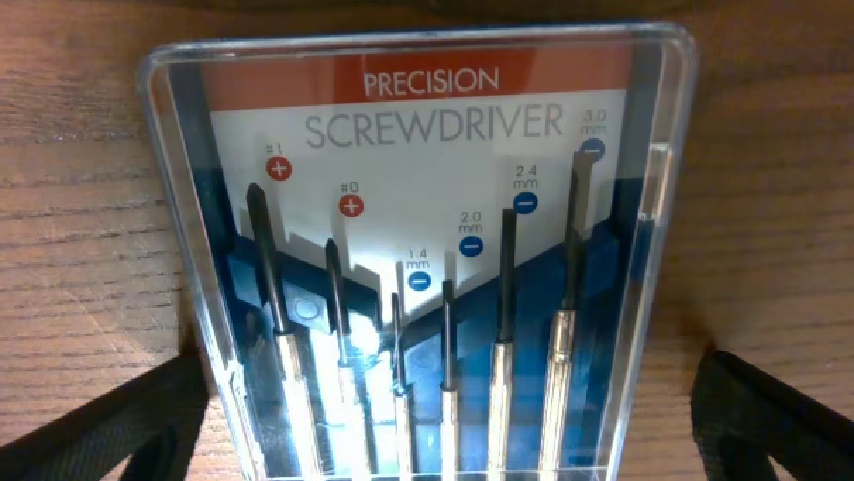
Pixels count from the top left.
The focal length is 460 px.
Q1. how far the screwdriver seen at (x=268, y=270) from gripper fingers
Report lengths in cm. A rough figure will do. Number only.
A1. 4

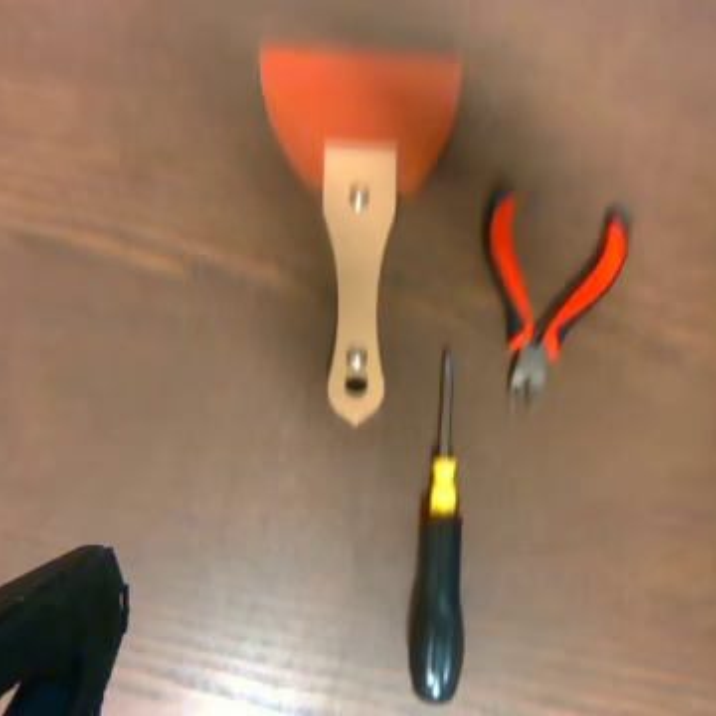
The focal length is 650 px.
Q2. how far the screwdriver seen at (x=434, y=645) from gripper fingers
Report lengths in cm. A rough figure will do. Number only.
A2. 19

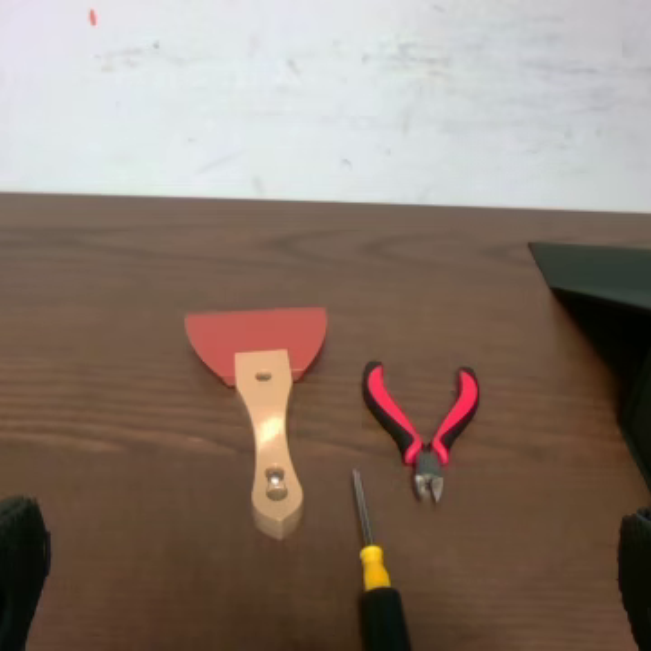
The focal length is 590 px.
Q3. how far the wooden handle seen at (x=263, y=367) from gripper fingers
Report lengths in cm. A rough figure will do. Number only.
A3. 27

